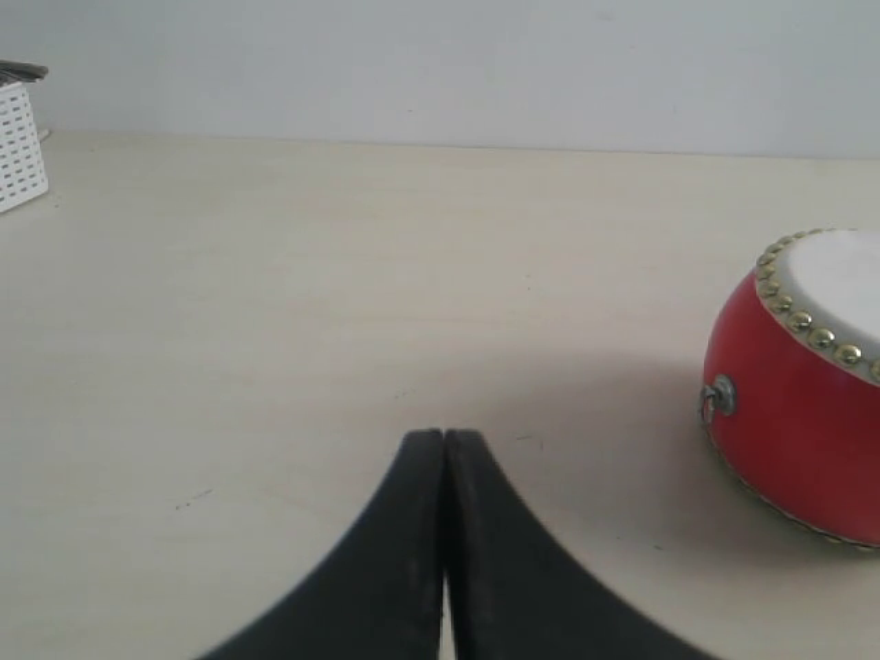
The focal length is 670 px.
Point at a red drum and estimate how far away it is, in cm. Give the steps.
Position in the image: (789, 399)
Edge pixels: (789, 237), (789, 516)
Size in the image = 516 − 237 = 279 px
Real size ≈ 12.8 cm
Depth = focal length × real size ÷ size in the image = 670 × 12.8 ÷ 279 = 30.7 cm
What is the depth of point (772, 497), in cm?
30.8
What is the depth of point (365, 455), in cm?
34.3
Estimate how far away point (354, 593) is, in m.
0.070
